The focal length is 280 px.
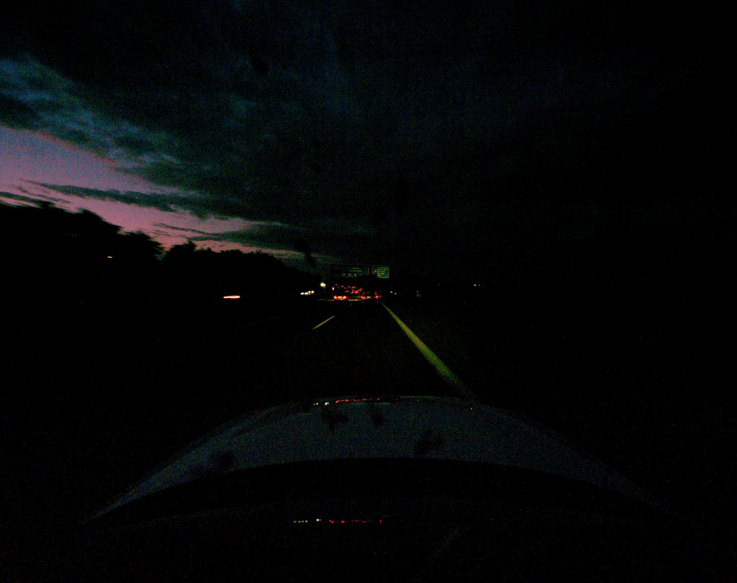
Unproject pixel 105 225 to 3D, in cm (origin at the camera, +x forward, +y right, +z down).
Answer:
(3609, -3514, -836)

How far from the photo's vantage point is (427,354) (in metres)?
6.62

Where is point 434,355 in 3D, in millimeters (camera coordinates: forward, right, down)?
(6484, 1417, 1532)

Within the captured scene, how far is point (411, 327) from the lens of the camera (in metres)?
11.8

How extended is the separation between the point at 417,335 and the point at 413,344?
1.67m

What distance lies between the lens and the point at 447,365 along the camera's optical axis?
5.70m

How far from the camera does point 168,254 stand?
5650cm

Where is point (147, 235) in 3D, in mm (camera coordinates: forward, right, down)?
(43101, -35306, -8340)

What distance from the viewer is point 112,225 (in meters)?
36.7

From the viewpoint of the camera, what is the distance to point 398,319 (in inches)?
598

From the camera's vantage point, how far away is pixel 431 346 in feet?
24.8

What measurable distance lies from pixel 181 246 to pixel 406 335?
6440cm

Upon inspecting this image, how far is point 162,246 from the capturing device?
1746 inches

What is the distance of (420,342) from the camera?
8.14 m
